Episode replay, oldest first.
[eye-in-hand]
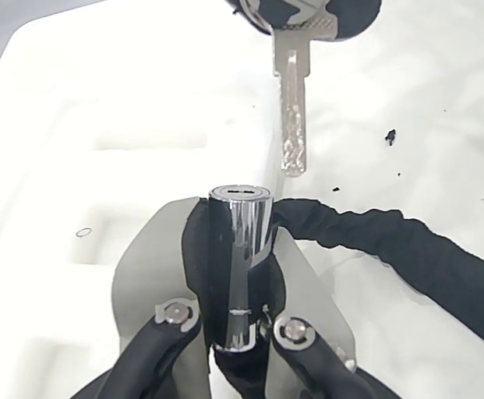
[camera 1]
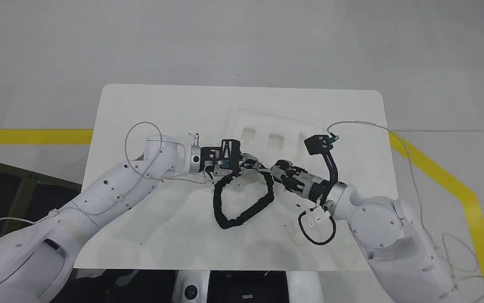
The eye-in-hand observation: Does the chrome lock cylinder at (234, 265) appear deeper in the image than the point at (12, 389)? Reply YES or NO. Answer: NO
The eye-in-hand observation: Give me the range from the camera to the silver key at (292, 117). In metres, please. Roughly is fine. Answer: About 0.11 meters.
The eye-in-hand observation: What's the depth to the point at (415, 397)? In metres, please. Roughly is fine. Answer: It's 0.18 meters away.
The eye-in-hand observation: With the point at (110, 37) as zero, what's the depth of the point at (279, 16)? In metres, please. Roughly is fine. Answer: That's about -0.35 meters.
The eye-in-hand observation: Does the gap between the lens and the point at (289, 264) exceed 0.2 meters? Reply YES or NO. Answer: NO
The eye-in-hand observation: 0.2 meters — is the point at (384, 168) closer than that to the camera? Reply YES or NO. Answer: NO
